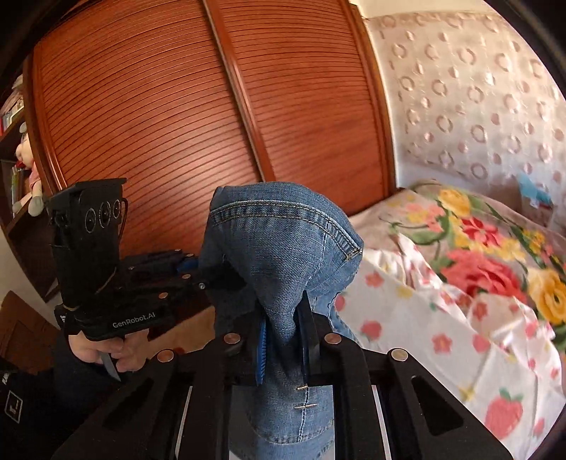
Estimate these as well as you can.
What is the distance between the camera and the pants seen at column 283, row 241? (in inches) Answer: 3.8 in.
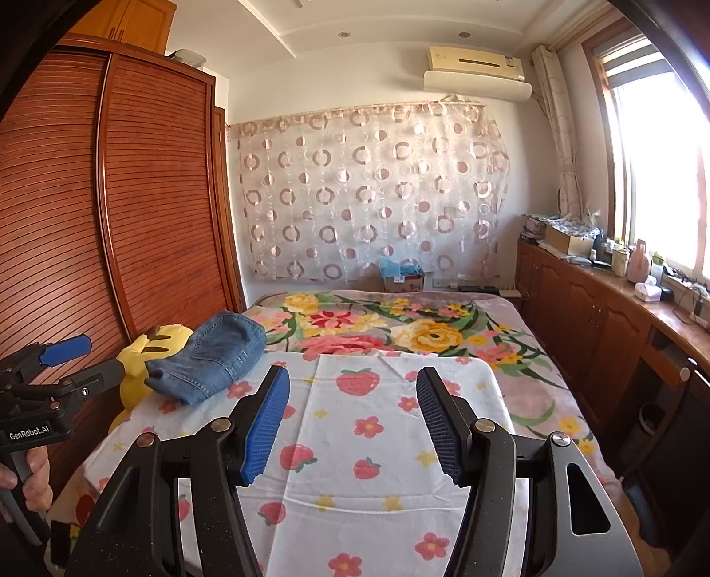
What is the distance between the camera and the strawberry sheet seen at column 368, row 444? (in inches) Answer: 13.9 in.
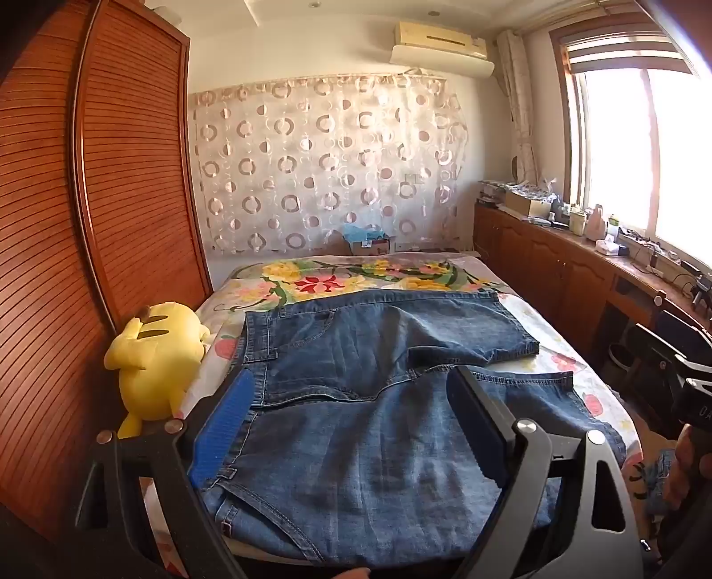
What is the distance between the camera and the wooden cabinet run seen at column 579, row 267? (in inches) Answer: 44.0 in.
